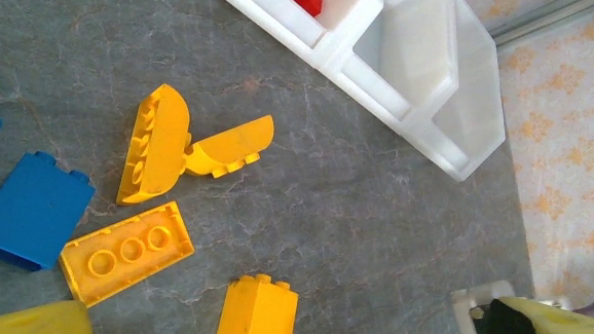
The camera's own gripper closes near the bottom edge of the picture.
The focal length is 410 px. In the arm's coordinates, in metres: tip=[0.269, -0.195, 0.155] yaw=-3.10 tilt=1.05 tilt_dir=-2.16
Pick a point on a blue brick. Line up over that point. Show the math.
Blue brick: at (35, 211)
Where the gripper would land: (74, 315)
Offset right in the image: about -0.031 m
Offset up in the image: about 0.040 m
Image right, in the arm's axes = (cos(yaw), sin(yaw)) = (cos(-3.10), sin(-3.10)) = (-0.999, -0.042)
Image up, in the arm's axes = (-sin(yaw), cos(yaw)) = (0.042, -0.999)
Move = offset right * image right + offset up * image up = -0.031 * (-0.999, -0.042) + 0.040 * (0.042, -0.999) = (0.033, -0.039) m
New position = tip + move = (0.269, -0.195) + (0.033, -0.039) = (0.302, -0.234) m
Length of the move = sqrt(0.033^2 + (-0.039)^2) = 0.051 m
Lined up to begin with (within 0.02 m)? 0.051 >= 0.02, so no
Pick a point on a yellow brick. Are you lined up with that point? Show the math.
Yellow brick: at (113, 257)
Where the gripper would land: (74, 315)
Offset right in the image: about 0.010 m
Offset up in the image: about 0.027 m
Image right, in the arm's axes = (cos(yaw), sin(yaw)) = (cos(-3.10), sin(-3.10)) = (-0.999, -0.042)
Image up, in the arm's axes = (-sin(yaw), cos(yaw)) = (0.042, -0.999)
Move = offset right * image right + offset up * image up = 0.010 * (-0.999, -0.042) + 0.027 * (0.042, -0.999) = (-0.009, -0.027) m
New position = tip + move = (0.269, -0.195) + (-0.009, -0.027) = (0.260, -0.222) m
Length of the move = sqrt((-0.009)^2 + (-0.027)^2) = 0.028 m
Lined up (within 0.02 m)? 0.028 >= 0.02, so no
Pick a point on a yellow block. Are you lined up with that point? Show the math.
Yellow block: at (257, 323)
Where the gripper would land: (74, 315)
Offset right in the image: about 0.087 m
Offset up in the image: about -0.006 m
Image right, in the arm's axes = (cos(yaw), sin(yaw)) = (cos(-3.10), sin(-3.10)) = (-0.999, -0.042)
Image up, in the arm's axes = (-sin(yaw), cos(yaw)) = (0.042, -0.999)
Move = offset right * image right + offset up * image up = 0.087 * (-0.999, -0.042) + (-0.006) * (0.042, -0.999) = (-0.087, 0.002) m
New position = tip + move = (0.269, -0.195) + (-0.087, 0.002) = (0.182, -0.193) m
Length of the move = sqrt((-0.087)^2 + 0.002^2) = 0.087 m
Lined up (within 0.02 m)? 0.087 >= 0.02, so no
